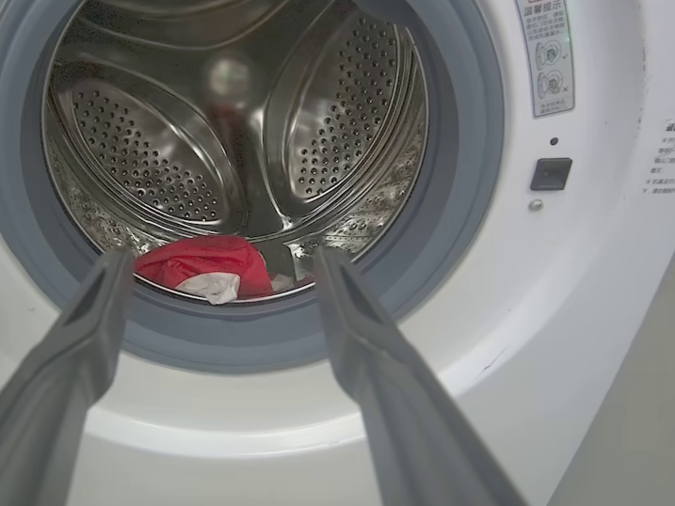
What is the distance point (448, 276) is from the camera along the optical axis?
37.9 cm

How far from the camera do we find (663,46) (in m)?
0.293

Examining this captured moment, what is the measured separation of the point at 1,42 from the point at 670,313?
121.9cm

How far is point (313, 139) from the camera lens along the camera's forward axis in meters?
0.706

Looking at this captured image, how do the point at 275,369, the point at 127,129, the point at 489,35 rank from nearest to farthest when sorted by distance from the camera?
the point at 489,35, the point at 275,369, the point at 127,129

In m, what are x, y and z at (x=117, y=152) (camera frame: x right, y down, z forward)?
(-0.333, -0.154, 0.653)

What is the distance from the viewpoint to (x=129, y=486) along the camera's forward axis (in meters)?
0.412

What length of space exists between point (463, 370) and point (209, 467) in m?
0.237

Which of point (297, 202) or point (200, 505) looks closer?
point (200, 505)

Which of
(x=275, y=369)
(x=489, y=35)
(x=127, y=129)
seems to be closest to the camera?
(x=489, y=35)

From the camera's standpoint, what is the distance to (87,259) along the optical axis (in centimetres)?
36.7

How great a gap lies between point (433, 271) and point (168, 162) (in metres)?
0.472

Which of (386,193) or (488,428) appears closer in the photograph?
(488,428)

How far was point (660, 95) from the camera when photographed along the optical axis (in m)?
0.308

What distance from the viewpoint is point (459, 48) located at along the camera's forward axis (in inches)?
11.27

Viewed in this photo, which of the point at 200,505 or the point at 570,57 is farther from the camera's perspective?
the point at 200,505

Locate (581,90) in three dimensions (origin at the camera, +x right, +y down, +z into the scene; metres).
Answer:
(0.149, -0.101, 0.318)

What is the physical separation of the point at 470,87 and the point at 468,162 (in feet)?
0.160

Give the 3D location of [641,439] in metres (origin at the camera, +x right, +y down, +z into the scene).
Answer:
(0.440, 0.275, 0.787)

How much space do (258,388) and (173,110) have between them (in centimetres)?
42.2

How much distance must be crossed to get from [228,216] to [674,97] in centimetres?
56.5

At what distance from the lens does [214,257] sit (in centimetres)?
47.2

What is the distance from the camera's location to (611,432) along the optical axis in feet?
2.605
